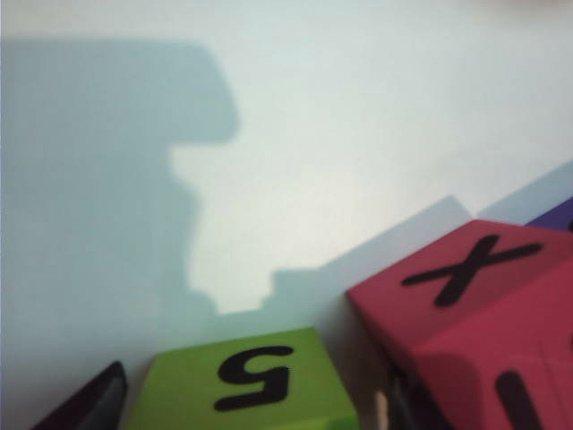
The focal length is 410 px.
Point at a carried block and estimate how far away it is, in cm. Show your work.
Pixel: (269, 381)
Endpoints: (147, 379), (337, 379)
Size in the image = 337 − 147 = 190 px
True size ≈ 5.1 cm
Depth = focal length × true size / size in the image = 410 × 5.1 / 190 = 11.0 cm
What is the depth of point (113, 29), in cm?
11.9
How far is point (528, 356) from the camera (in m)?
0.086
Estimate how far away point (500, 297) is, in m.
0.087
